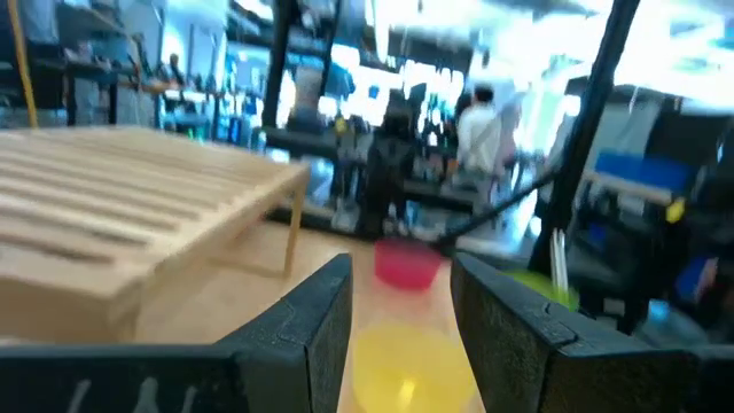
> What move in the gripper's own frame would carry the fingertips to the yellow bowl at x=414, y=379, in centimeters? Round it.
4 cm right / 24 cm down / 21 cm forward
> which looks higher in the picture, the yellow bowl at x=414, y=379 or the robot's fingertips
the robot's fingertips
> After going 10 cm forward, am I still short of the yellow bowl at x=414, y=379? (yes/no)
yes
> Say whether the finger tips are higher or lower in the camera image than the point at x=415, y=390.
higher
